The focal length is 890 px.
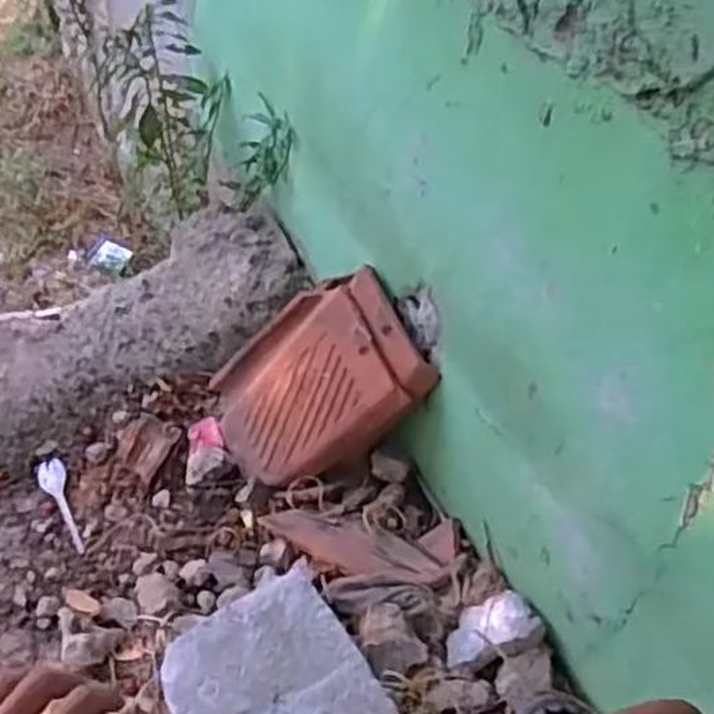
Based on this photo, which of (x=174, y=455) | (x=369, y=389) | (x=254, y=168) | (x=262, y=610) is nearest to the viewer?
(x=262, y=610)

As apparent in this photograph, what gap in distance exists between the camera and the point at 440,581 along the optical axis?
3.481 ft

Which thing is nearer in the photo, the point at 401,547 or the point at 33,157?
the point at 401,547

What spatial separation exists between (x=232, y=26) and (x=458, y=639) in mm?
965

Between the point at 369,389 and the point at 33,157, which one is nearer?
the point at 369,389

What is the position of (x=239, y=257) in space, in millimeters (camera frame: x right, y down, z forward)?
(-181, -153, 1360)

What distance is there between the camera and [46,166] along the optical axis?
95.87 inches

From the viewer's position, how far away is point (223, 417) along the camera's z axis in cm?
127.4

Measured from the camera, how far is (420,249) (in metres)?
1.022

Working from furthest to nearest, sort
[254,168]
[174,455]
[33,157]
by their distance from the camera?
1. [33,157]
2. [254,168]
3. [174,455]

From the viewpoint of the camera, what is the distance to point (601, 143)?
28.10 inches

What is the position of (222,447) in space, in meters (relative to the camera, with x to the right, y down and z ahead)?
(-0.191, 0.128, 1.241)

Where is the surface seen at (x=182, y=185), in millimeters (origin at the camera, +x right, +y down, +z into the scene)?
(-309, -304, 1569)

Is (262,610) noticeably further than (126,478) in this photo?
No

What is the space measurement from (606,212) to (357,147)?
44.7 centimetres

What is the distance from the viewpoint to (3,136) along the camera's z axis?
2.634 m

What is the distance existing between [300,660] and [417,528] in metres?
0.272

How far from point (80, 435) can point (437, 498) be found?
510 millimetres

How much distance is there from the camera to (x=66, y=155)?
8.385ft

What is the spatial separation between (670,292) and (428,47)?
1.210 ft

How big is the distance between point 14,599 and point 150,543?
0.180 meters

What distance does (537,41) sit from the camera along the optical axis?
74.5cm

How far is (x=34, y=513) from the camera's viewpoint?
1.171 metres
